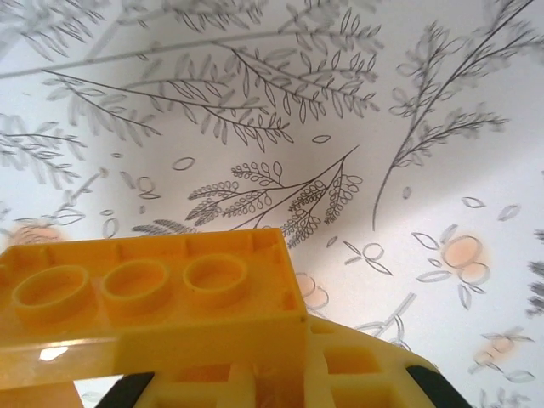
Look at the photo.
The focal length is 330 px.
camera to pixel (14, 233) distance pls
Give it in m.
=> About 0.129 m.
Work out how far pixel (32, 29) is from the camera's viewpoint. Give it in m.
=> The depth is 0.105 m.
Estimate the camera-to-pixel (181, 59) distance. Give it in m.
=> 0.104 m from the camera.
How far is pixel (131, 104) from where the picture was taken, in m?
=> About 0.109 m from the camera.
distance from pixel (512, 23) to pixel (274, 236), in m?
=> approx 0.090 m
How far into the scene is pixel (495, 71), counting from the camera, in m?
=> 0.097 m.
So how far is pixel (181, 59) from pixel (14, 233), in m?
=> Around 0.096 m.
